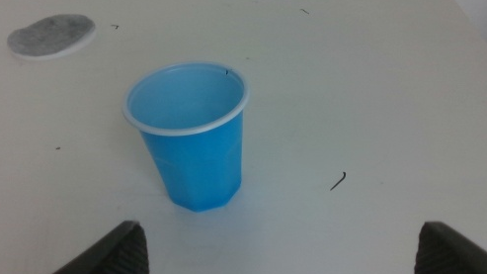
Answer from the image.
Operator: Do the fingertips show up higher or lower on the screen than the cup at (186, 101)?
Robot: lower
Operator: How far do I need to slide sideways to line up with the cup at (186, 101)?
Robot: left by 5.6 centimetres
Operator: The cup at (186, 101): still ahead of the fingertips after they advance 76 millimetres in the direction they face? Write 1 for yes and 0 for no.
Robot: 1
